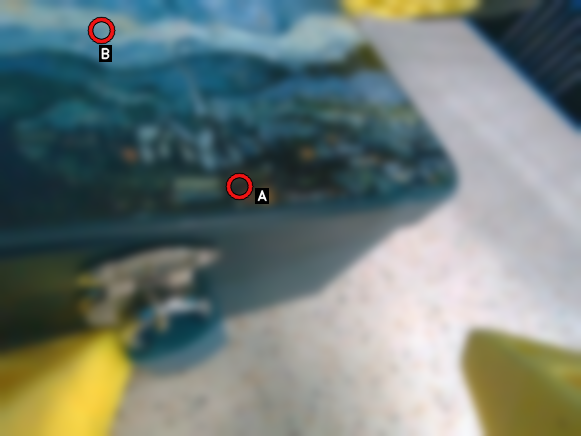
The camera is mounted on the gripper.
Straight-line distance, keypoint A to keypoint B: 0.044 metres.
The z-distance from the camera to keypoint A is 0.064 metres.
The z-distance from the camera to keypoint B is 0.071 metres.
